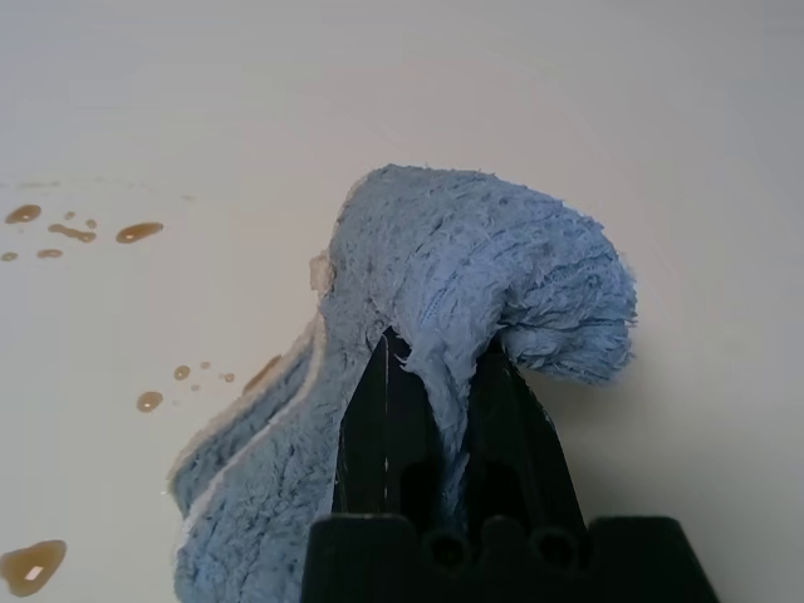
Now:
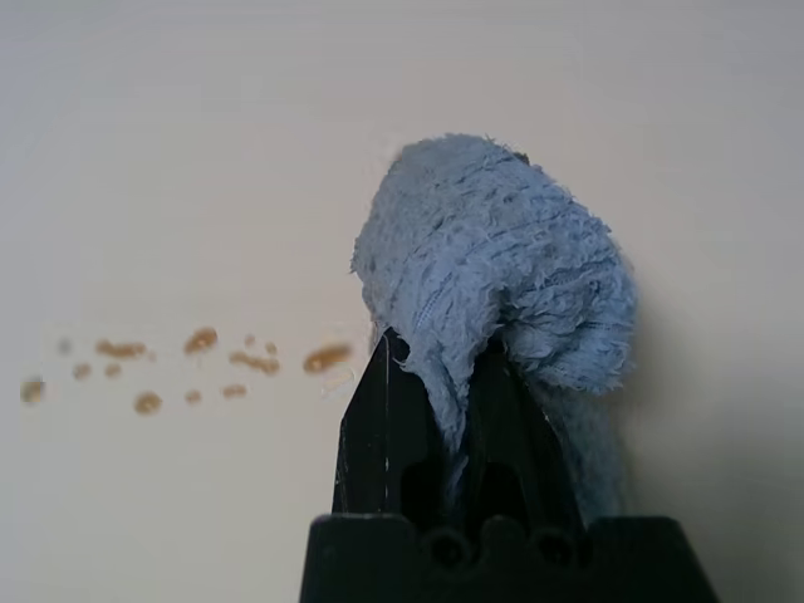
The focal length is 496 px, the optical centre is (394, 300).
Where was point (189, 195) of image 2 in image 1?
[80, 114]
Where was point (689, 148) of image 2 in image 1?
[496, 124]
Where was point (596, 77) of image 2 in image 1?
[443, 64]
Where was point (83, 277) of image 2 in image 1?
out of view
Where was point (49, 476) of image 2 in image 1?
out of view
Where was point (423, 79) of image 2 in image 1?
[308, 46]
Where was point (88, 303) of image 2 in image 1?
out of view
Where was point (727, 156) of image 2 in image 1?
[521, 132]
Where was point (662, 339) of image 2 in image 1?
hidden
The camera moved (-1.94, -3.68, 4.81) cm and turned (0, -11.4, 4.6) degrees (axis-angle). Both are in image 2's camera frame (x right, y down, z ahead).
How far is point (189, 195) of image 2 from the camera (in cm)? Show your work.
Match in image 1: (80, 114)
Lens distortion: small
Without the rotation = (80, 114) rotated by (0, 11.4, -4.6) degrees = (192, 152)
Parallax in y = 152 - 195 = -43 px
Pixels from centre = 152 - 300 = -148 px
Depth = (focal length * move down - pixels from centre * move ahead) / parallax = (496 * (-3.68) - (-148) * 4.81) / (-43) = (-1825.28 - (-711.88)) / (-43) = -1113.4 / (-43) = 25.9 cm
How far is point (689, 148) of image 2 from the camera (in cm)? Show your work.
Match in image 1: (496, 124)
Lens distortion: small
Without the rotation = (496, 124) rotated by (0, 11.4, -4.6) degrees = (589, 101)
Parallax in x = 589 - 689 = -100 px
Pixels from centre = 589 - 394 = 195 px
Depth = (focal length * move right - pixels from centre * move ahead) / parallax = (496 * (-1.94) - 195 * 4.81) / (-100) = (-962.24 - 937.95) / (-100) = -1900.19 / (-100) = 19.0 cm
